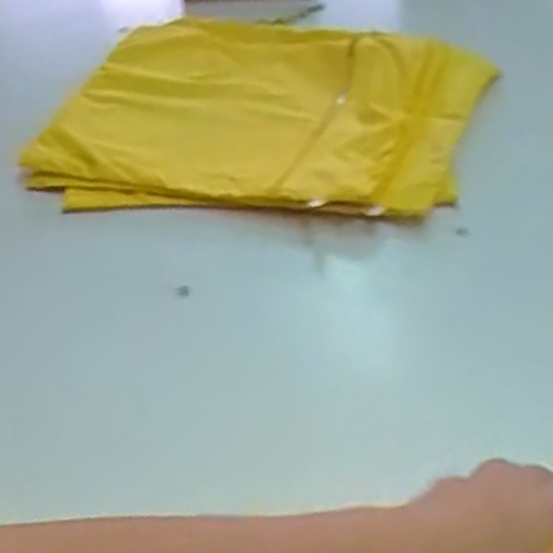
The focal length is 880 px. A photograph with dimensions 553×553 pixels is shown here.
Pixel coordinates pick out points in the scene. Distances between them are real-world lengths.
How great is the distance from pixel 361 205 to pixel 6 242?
0.292 meters

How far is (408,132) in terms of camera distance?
763 mm

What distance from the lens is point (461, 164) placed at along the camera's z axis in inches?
28.50

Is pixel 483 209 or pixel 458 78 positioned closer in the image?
pixel 483 209

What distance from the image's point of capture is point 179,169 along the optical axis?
78.0 centimetres

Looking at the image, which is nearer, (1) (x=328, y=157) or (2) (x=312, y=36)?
(1) (x=328, y=157)

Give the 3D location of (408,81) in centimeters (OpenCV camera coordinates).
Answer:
(12.3, -18.2, 81.5)

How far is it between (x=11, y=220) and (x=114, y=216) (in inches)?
3.54

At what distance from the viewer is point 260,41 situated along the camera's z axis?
93.1 centimetres

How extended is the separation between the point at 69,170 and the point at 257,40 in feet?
0.914

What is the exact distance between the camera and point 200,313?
66.9 centimetres

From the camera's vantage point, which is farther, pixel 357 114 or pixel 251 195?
pixel 357 114

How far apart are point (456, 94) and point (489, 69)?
5.0 cm

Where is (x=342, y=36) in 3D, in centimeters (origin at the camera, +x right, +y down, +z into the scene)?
(6.9, -25.0, 90.8)

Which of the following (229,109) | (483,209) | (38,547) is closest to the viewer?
(38,547)

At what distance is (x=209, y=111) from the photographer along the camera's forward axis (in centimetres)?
85.3

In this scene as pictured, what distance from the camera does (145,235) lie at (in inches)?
27.39

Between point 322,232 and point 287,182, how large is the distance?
0.062 meters

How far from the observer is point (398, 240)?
69.0cm

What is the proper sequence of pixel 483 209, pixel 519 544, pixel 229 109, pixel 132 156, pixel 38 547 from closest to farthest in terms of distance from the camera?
pixel 38 547 < pixel 519 544 < pixel 483 209 < pixel 132 156 < pixel 229 109

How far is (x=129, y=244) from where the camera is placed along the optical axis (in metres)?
0.688

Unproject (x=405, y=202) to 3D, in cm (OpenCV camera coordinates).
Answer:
(10.2, -5.9, 69.6)

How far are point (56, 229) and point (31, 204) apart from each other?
46 mm
